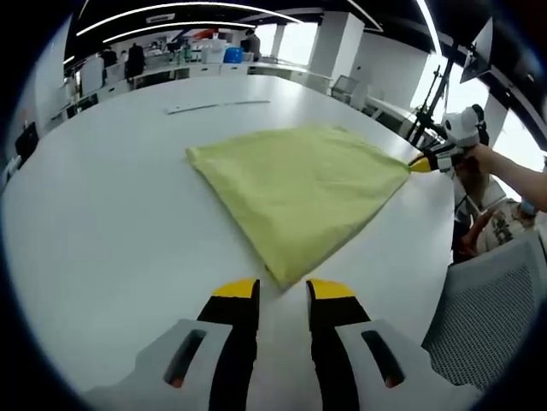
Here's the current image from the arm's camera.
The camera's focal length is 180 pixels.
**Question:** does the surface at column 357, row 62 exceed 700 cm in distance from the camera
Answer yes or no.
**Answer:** No.

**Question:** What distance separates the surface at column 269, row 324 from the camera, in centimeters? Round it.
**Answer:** About 11 cm.

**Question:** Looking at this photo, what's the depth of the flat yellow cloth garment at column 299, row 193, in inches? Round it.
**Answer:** About 8 in.

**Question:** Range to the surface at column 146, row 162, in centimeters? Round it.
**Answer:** About 20 cm.

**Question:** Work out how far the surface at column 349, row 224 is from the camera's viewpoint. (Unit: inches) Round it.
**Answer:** About 7 in.

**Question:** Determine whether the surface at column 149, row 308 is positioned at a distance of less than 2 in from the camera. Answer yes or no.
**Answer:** No.

